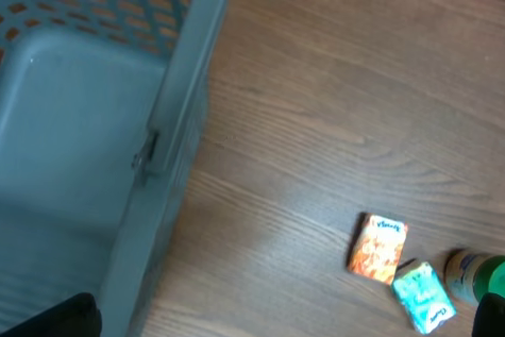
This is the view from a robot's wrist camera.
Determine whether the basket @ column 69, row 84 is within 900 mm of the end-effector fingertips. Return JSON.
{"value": true}
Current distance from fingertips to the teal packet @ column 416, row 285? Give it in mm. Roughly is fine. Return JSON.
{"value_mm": 370}
